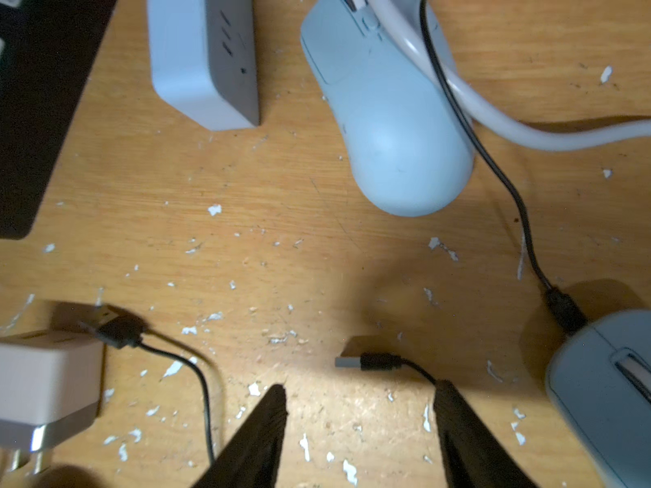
measured depth of the spot at pixel [298, 137] = 0.149 m
the spot at pixel [90, 255] observed depth = 0.171 m
the spot at pixel [521, 464] range from camera = 0.119 m
the spot at pixel [407, 368] camera distance = 0.132 m
distance camera to the spot at pixel [123, 232] = 0.167 m
the spot at pixel [288, 443] z distance from camera = 0.142 m
